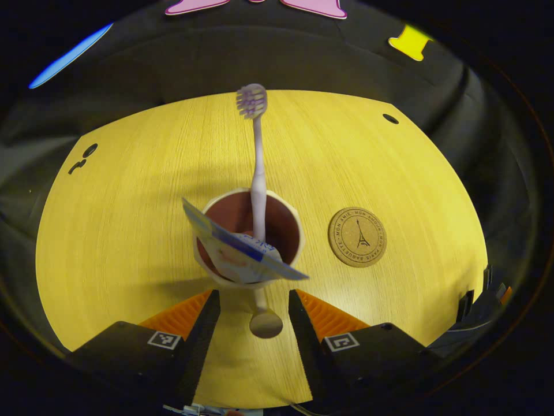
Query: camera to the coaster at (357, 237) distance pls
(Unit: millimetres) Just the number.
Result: 233
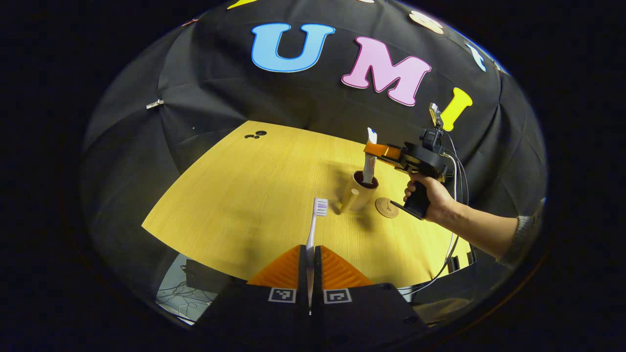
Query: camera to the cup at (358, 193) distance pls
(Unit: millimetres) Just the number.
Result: 359
